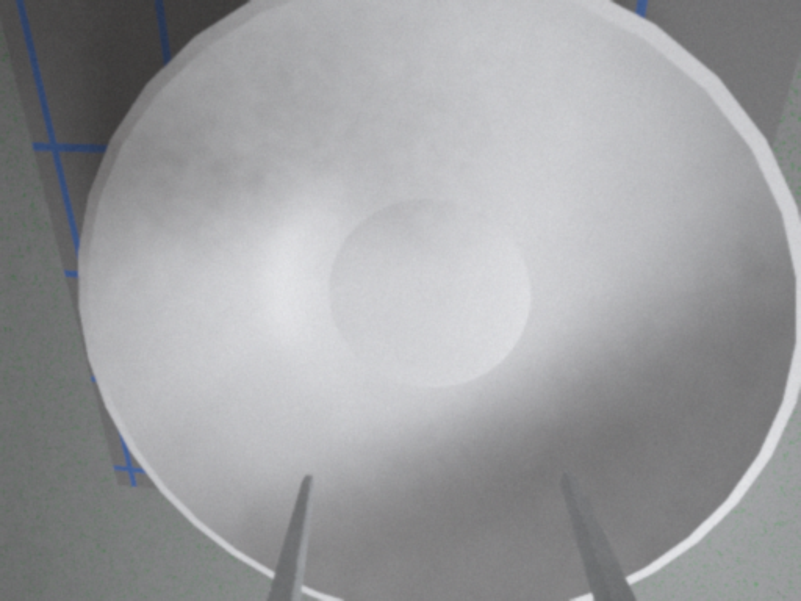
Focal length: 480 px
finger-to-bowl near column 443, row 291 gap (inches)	3
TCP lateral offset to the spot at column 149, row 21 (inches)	left: 4
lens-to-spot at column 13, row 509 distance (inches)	11
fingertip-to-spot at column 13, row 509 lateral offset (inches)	left: 9
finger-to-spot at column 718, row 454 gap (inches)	3
